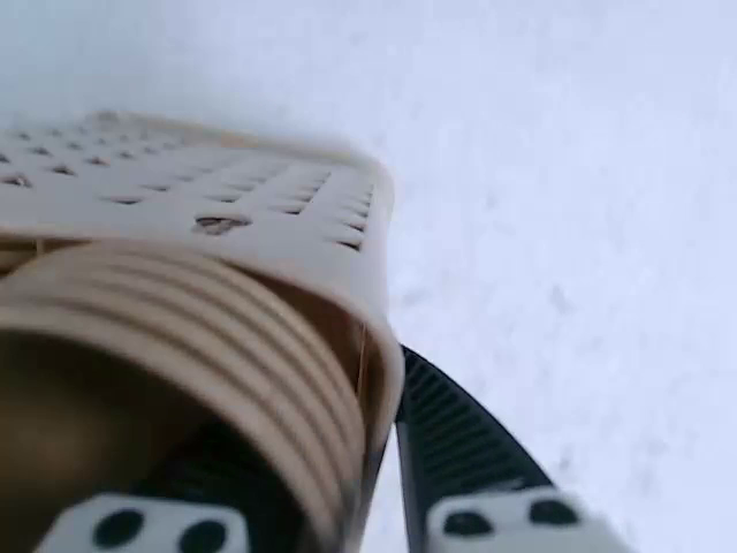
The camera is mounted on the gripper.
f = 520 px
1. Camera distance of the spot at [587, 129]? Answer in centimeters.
22.8
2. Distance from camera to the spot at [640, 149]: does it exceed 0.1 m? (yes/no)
yes
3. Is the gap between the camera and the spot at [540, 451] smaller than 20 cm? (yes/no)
no
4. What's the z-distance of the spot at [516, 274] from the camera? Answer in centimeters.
23.4
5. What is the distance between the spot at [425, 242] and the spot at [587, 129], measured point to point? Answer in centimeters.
8.6
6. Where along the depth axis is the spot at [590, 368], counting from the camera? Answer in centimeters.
23.8
